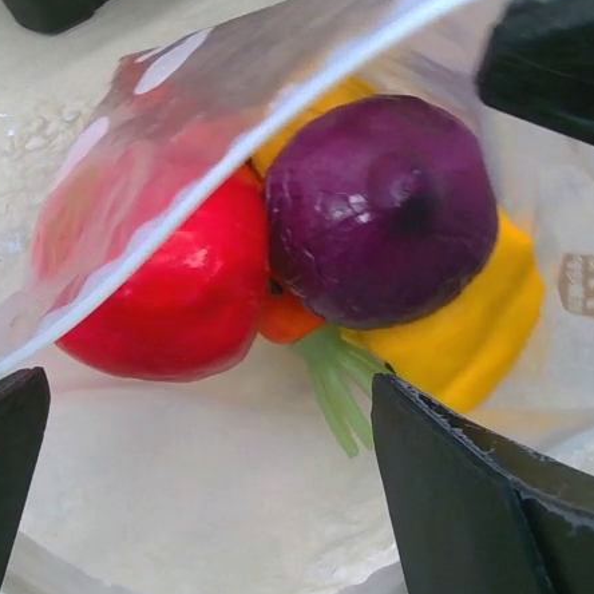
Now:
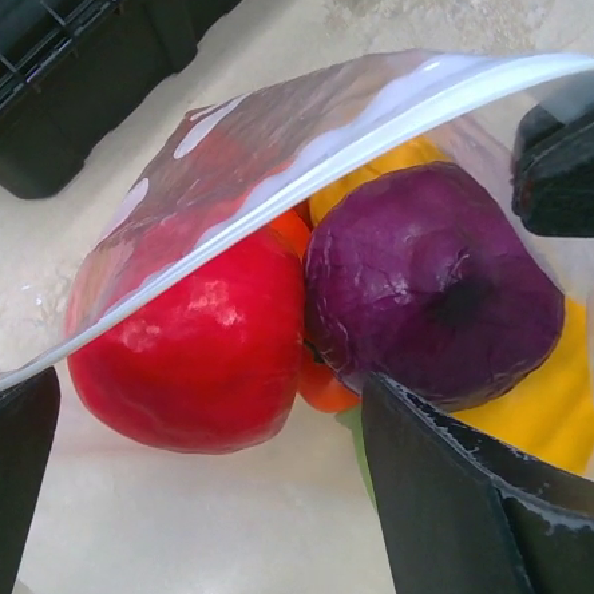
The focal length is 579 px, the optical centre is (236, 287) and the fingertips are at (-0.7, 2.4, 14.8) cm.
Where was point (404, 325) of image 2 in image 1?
[365, 242]
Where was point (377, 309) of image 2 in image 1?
[340, 231]
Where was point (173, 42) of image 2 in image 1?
out of view
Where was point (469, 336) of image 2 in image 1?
[423, 246]
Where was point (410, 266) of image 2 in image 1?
[366, 187]
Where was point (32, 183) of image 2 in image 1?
[38, 14]
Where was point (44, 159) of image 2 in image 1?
out of view
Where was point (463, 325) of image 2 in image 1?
[417, 236]
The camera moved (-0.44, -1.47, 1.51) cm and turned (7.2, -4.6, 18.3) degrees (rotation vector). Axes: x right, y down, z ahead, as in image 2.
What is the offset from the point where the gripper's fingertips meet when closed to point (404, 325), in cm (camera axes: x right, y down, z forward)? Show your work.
Same point in image 1: (365, 242)
Lens distortion: small
With the camera's turn undone = (365, 242) rotated by (-7.2, 4.6, -18.3) degrees = (404, 267)
Shift in y = 267 - 325 = -58 px
Pixels from centre = 267 - 287 = -20 px
Depth = (focal length * move down - pixels from centre * move ahead) / shift = (579 * (-1.47) - (-20) * 1.51) / (-58) = (-851.13 - (-30.2)) / (-58) = -820.93 / (-58) = 14.2 cm
Right of the camera = (x - centre x) * depth / focal length = (404 - 236) * 14.2 / 579 = 4.1 cm
Down from the camera = (y - centre y) * depth / focal length = (325 - 287) * 14.2 / 579 = 0.9 cm
From the fingertips = (right, down, depth) - fingertips = (4.1, 0.9, 14.2) - (-0.7, 2.4, 14.8) = (4.8, -1.5, -0.6) cm
Is that point where the fingertips would close? maybe
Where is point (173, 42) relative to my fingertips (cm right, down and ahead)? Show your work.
Same point in image 1: out of view, so can't triangulate
Depth by eye ~ 34.9 cm
Right of the camera = (x - centre x) * depth / focal length = (173 - 236) * 34.9 / 579 = -3.8 cm
Down from the camera = (y - centre y) * depth / focal length = (42 - 287) * 34.9 / 579 = -14.8 cm
From the fingertips = (right, down, depth) - fingertips = (-3.8, -14.8, 34.9) - (-0.7, 2.4, 14.8) = (-3.1, -17.2, 20.1) cm
Is that point where the fingertips would close? no
